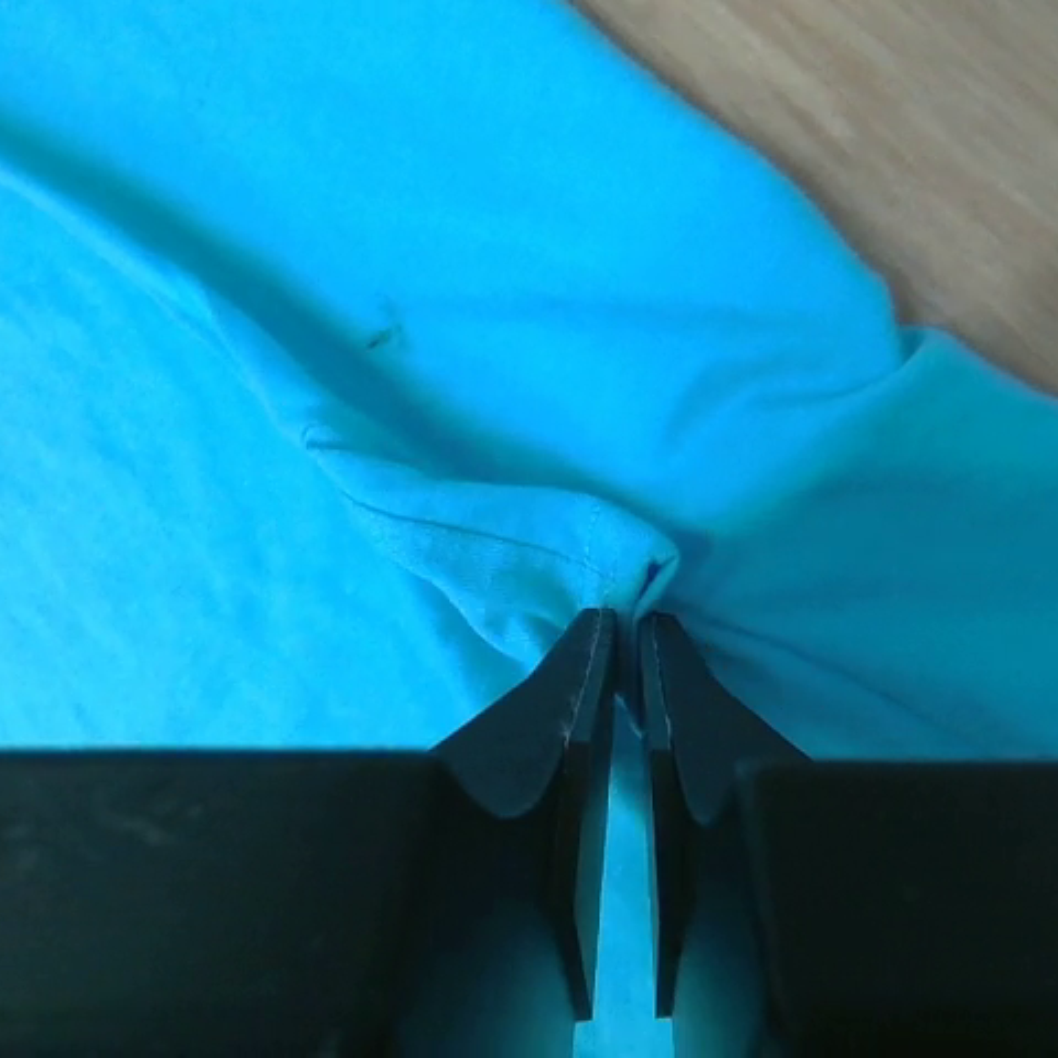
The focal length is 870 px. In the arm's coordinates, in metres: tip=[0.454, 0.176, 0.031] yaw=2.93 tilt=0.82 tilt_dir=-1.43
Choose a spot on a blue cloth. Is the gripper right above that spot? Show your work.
Blue cloth: at (378, 340)
Where the gripper would land: (623, 631)
Error right in the image ≈ -0.056 m
Error up in the image ≈ 0.052 m
Image right, in the arm's axes = (cos(yaw), sin(yaw)) = (cos(2.93), sin(2.93)) = (-0.978, 0.210)
Image up, in the arm's axes = (-sin(yaw), cos(yaw)) = (-0.210, -0.978)
Move = error right × image right + error up × image up = -0.056 × (-0.978, 0.210) + 0.052 × (-0.210, -0.978) = (0.044, -0.063) m
Goal = tip + move = (0.454, 0.176) + (0.044, -0.063) = (0.498, 0.113) m
Length of the move = √(0.044² + (-0.063)²) = 0.077 m
Lined up (within 0.02 m)? 0.077 ≥ 0.02, so no
